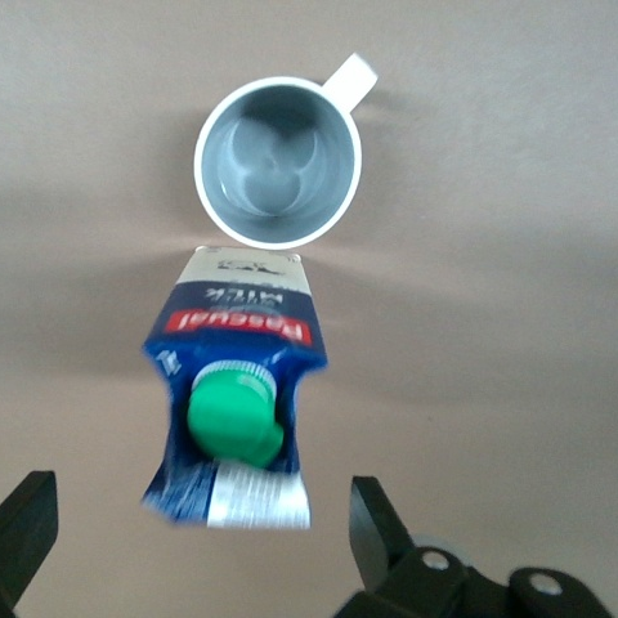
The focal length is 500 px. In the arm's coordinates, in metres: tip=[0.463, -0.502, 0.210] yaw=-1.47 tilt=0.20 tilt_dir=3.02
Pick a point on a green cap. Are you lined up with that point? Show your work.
Green cap: at (229, 419)
Where the gripper would land: (209, 472)
Error right in the image ~ 0.008 m
Error up in the image ~ 0.019 m
Image right, in the arm's axes = (cos(yaw), sin(yaw)) = (cos(-1.47), sin(-1.47)) = (0.101, -0.995)
Image up, in the arm's axes = (-sin(yaw), cos(yaw)) = (0.995, 0.101)
Move = error right * image right + error up * image up = 0.008 * (0.101, -0.995) + 0.019 * (0.995, 0.101) = (0.020, -0.006) m
New position = tip + move = (0.463, -0.502) + (0.020, -0.006) = (0.483, -0.508) m
Length of the move = sqrt(0.020**2 + (-0.006)**2) = 0.021 m
Lined up (within 0.02 m)? 0.021 >= 0.02, so no
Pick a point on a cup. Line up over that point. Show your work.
Cup: at (278, 144)
Where the gripper would land: (209, 472)
Error right in the image ~ 0.032 m
Error up in the image ~ 0.120 m
Image right, in the arm's axes = (cos(yaw), sin(yaw)) = (cos(-1.47), sin(-1.47)) = (0.101, -0.995)
Image up, in the arm's axes = (-sin(yaw), cos(yaw)) = (0.995, 0.101)
Move = error right * image right + error up * image up = 0.032 * (0.101, -0.995) + 0.120 * (0.995, 0.101) = (0.123, -0.020) m
New position = tip + move = (0.463, -0.502) + (0.123, -0.020) = (0.586, -0.522) m
Length of the move = sqrt(0.123**2 + (-0.020)**2) = 0.125 m
Lined up to begin with (within 0.02 m)? 0.125 >= 0.02, so no
